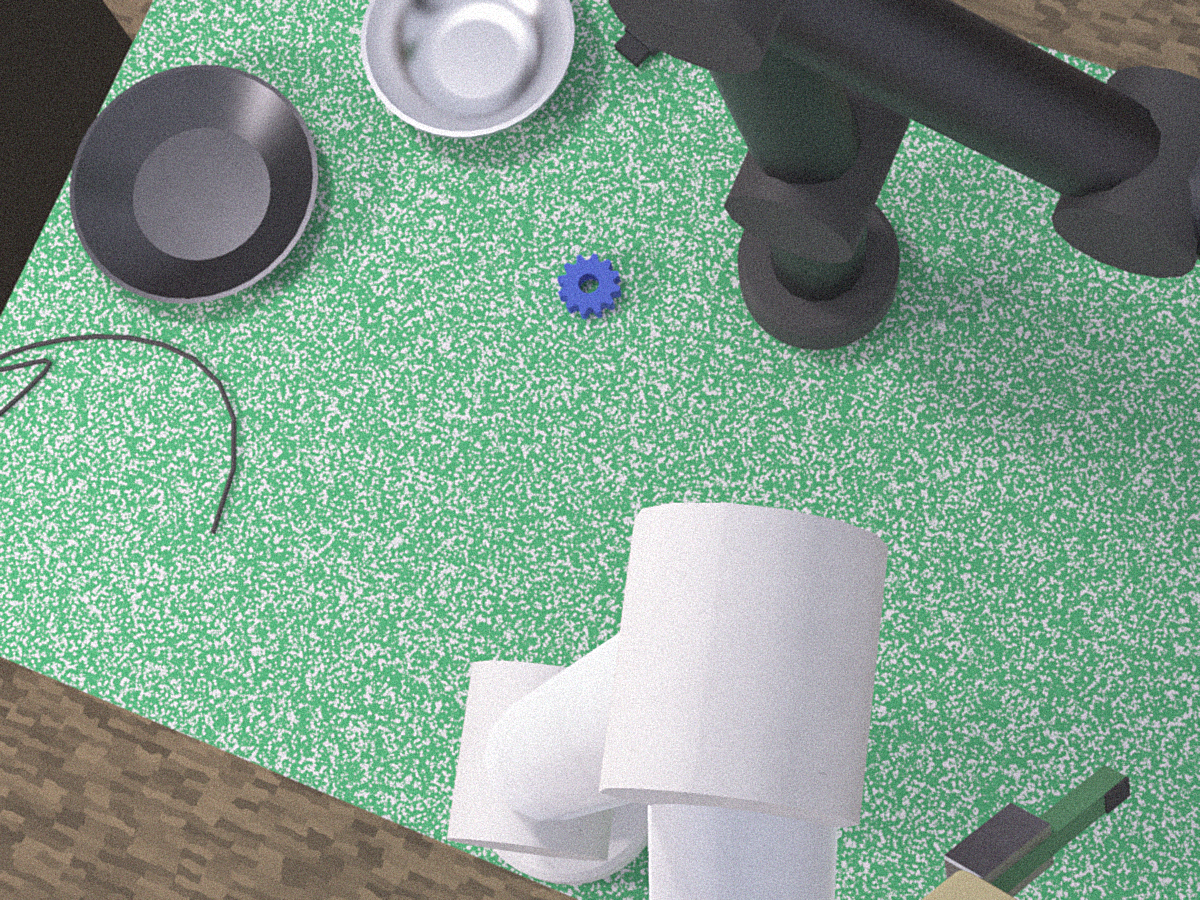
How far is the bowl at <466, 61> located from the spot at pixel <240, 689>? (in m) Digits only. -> 0.40
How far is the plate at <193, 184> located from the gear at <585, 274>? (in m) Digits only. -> 0.25
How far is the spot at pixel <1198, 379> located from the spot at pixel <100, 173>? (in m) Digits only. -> 0.66
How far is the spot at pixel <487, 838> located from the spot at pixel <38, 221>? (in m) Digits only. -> 1.16
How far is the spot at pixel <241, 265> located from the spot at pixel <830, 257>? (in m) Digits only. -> 0.38
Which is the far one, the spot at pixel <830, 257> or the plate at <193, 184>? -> plate at <193, 184>
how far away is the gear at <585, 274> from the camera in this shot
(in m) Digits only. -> 1.29
